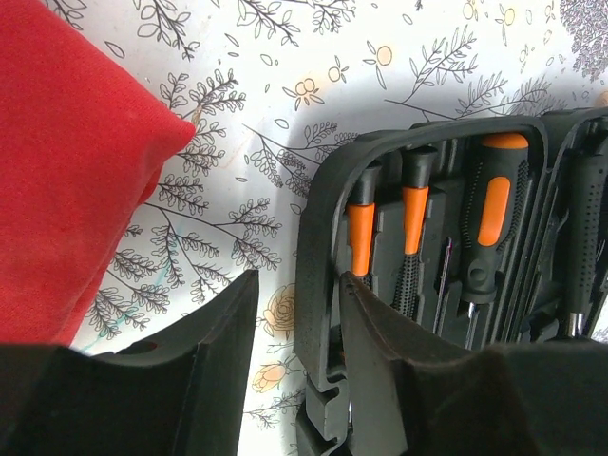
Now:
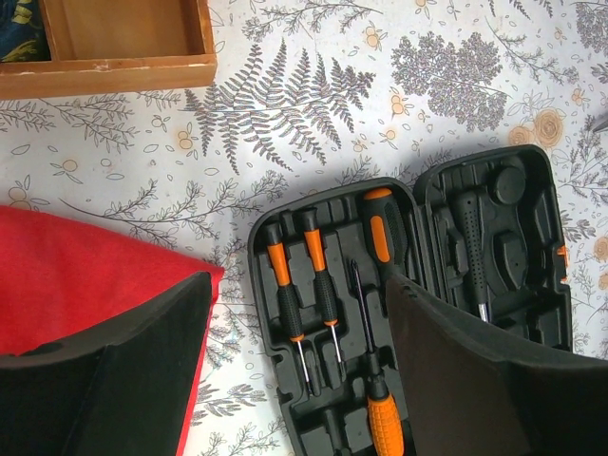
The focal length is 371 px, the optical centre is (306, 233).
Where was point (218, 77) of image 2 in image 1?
out of view
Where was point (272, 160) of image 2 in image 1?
out of view
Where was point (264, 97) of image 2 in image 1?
out of view
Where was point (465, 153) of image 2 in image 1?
[558, 97]
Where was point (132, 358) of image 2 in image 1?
on the gripper
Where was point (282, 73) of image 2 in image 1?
out of view
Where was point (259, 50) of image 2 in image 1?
out of view
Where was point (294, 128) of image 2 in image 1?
out of view
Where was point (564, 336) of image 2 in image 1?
hidden
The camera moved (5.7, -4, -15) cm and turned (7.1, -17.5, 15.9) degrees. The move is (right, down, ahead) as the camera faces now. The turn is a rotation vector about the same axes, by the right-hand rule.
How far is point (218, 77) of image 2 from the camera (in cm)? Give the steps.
In image 1: out of view, so can't triangulate
Depth by eye ≈ 27.3 cm
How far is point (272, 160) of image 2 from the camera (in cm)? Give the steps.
In image 1: out of view, so can't triangulate
Depth by eye ≈ 29.1 cm
